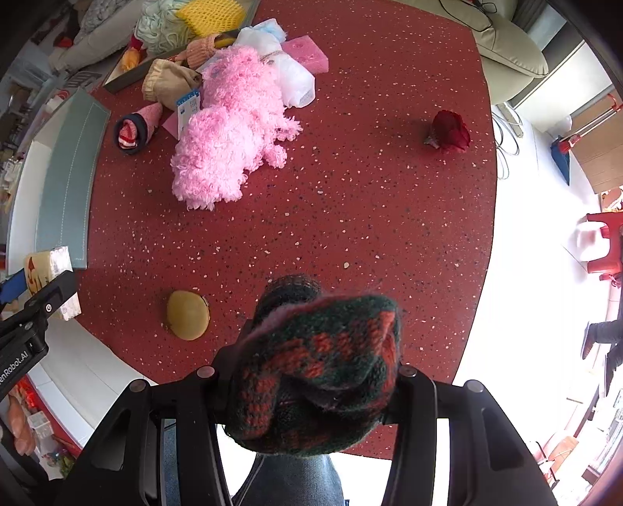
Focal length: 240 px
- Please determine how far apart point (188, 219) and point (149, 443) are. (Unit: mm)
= 252
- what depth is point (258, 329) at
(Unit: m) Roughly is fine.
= 0.08
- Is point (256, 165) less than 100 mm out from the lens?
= no
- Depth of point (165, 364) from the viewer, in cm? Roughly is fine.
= 25
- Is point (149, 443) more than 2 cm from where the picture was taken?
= yes
